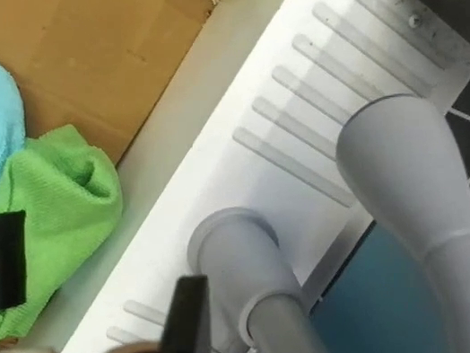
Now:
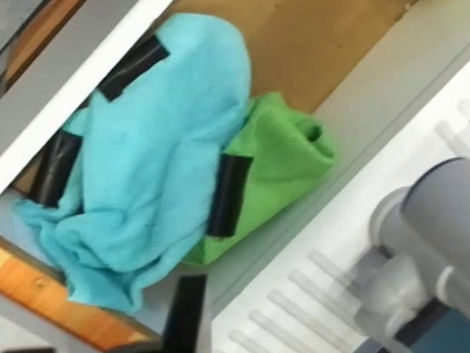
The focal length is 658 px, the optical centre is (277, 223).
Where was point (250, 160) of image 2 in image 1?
[21, 214]
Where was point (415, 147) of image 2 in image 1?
[218, 163]
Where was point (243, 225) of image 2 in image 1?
[35, 289]
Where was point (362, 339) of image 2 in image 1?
out of view
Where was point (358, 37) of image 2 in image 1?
[163, 44]
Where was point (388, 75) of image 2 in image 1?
[192, 82]
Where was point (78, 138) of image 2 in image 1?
out of view
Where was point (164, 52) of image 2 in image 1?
out of view
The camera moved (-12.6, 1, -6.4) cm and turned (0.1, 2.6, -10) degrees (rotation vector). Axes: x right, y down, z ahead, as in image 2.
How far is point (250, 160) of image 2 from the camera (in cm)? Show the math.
In image 1: (21, 214)
Lens distortion: small
Without the rotation = (21, 214) rotated by (-0.1, -2.6, 10) degrees = (-8, 167)
Disparity in x = -8 - 250 = -258 px
Pixels from centre = -8 - 277 = -285 px
Depth = (focal length * move right - pixels from centre * move ahead) / disparity = (658 * (-12.6) - (-285) * (-6.4)) / (-258) = (-8290.8 - 1824) / (-258) = -10114.8 / (-258) = 39.2 cm
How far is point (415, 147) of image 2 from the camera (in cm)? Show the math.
In image 1: (218, 163)
Lens distortion: small
Without the rotation = (218, 163) rotated by (-0.1, -2.6, 10) degrees = (199, 152)
Disparity in x = 199 - 415 = -216 px
Pixels from centre = 199 - 277 = -78 px
Depth = (focal length * move right - pixels from centre * move ahead) / disparity = (658 * (-12.6) - (-78) * (-6.4)) / (-216) = (-8290.8 - 499.2) / (-216) = -8790 / (-216) = 40.7 cm
